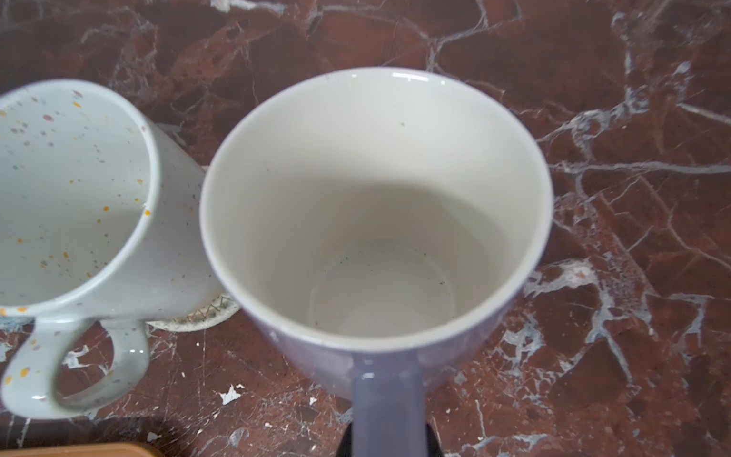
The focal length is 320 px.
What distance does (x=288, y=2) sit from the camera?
28.8 cm

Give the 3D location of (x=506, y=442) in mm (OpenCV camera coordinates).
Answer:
(85, 121, 182)

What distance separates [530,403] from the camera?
187 mm

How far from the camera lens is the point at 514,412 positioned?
0.19 meters

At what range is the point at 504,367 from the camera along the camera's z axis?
19.4cm

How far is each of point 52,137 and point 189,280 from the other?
0.09m

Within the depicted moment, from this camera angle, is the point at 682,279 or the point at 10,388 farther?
the point at 682,279

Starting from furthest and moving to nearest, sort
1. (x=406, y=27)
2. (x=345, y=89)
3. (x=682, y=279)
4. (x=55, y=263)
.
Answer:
(x=406, y=27) → (x=682, y=279) → (x=55, y=263) → (x=345, y=89)

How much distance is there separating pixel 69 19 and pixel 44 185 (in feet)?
0.69

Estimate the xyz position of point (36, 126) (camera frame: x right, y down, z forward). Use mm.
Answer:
(-145, -41, 155)

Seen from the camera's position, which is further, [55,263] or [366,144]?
[55,263]

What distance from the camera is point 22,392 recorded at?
11.9 cm

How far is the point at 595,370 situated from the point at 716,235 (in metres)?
0.13

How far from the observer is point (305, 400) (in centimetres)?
19.6

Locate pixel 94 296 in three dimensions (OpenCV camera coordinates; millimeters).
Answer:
(-100, 24, 124)

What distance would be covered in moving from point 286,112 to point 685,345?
267 millimetres

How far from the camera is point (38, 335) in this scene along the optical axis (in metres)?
0.13

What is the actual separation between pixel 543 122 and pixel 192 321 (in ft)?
0.92

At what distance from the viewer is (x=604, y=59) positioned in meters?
0.26

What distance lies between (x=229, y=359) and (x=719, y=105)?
39.6cm

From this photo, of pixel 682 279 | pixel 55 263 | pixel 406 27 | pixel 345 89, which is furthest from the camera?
pixel 406 27

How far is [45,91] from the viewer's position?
0.15 m

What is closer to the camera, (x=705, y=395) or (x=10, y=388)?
(x=10, y=388)
